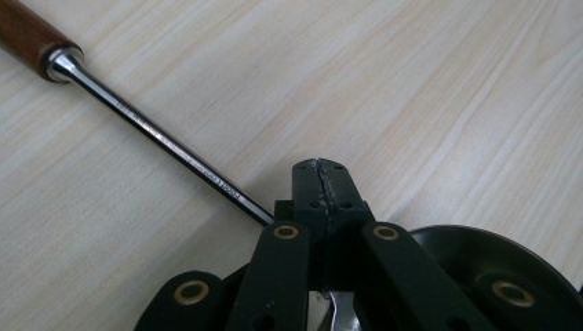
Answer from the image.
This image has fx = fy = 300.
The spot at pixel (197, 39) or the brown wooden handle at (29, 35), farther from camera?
the spot at pixel (197, 39)

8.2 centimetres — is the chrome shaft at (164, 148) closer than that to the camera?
no

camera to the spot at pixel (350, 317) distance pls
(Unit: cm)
9.4 centimetres

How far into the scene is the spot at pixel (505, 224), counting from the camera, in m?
0.133 metres

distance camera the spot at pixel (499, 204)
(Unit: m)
0.135 metres

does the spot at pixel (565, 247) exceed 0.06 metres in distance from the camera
yes

